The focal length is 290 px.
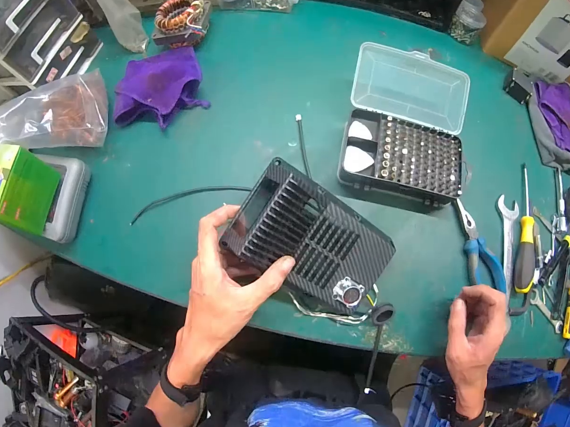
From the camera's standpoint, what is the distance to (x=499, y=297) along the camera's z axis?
0.241m

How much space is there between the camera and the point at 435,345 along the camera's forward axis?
1.026ft

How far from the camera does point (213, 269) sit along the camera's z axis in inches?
10.26

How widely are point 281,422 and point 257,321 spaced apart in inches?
4.98

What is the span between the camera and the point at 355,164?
326mm

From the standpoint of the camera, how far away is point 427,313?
1.053 feet

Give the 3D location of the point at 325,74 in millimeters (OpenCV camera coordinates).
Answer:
(59, -207, 394)

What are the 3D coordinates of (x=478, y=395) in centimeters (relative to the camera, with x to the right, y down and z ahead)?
(24.7, 23.2, 25.5)

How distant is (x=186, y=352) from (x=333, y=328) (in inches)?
6.74

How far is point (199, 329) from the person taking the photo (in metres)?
0.266

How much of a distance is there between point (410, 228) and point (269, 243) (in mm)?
191

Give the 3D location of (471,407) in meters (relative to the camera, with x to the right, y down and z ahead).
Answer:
(0.240, 0.250, 0.254)

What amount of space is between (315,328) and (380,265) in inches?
4.28

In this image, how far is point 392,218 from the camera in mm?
344

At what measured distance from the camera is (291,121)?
37.7cm

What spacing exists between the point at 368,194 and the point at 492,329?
22.3cm

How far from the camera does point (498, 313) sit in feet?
0.779
